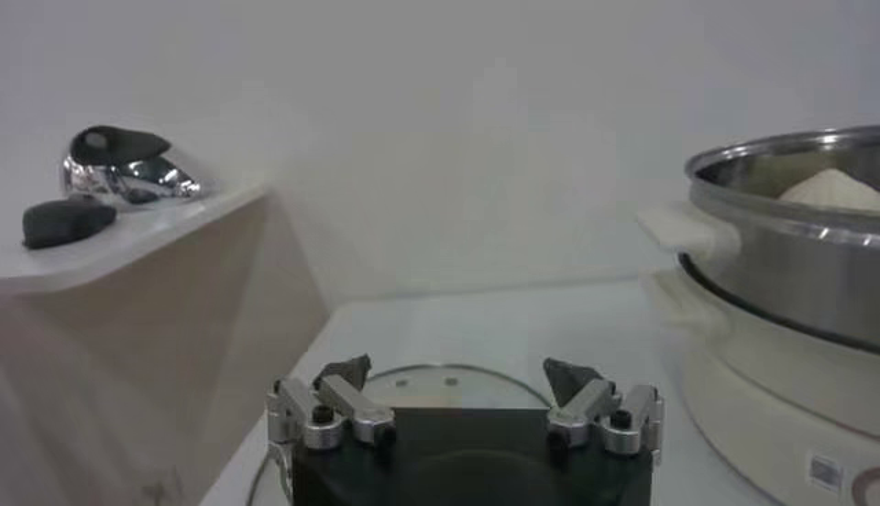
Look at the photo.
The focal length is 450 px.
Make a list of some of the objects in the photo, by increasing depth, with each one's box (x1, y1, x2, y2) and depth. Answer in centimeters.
- shiny silver black object: [686, 126, 880, 352], 23.9 cm
- white wall shelf: [0, 182, 267, 296], 46.5 cm
- shiny silver black object: [60, 126, 204, 210], 59.0 cm

